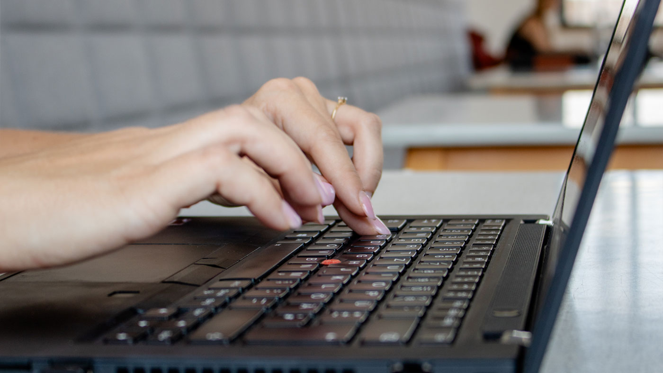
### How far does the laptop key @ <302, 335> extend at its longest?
approx. 36 millimeters

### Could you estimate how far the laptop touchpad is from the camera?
approx. 458 millimeters

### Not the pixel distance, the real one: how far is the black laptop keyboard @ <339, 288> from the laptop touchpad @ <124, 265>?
approx. 109 millimeters

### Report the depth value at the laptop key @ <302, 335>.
approx. 350 millimeters

